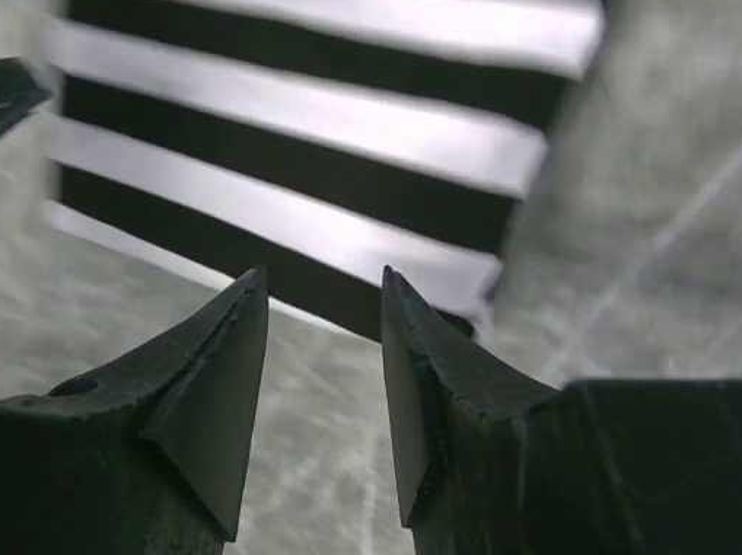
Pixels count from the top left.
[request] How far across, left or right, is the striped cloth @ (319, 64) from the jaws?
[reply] left by 4 mm
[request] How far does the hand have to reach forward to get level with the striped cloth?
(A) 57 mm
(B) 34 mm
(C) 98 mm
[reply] C
